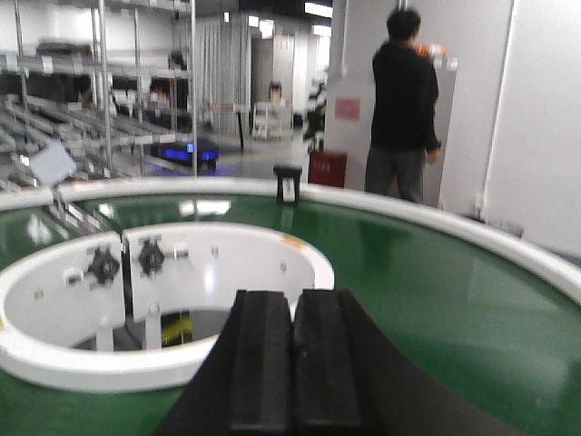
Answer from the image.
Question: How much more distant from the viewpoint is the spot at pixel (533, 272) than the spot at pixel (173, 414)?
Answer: 97.6 centimetres

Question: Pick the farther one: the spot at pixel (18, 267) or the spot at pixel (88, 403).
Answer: the spot at pixel (18, 267)

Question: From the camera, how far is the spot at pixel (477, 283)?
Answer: 97.9 centimetres

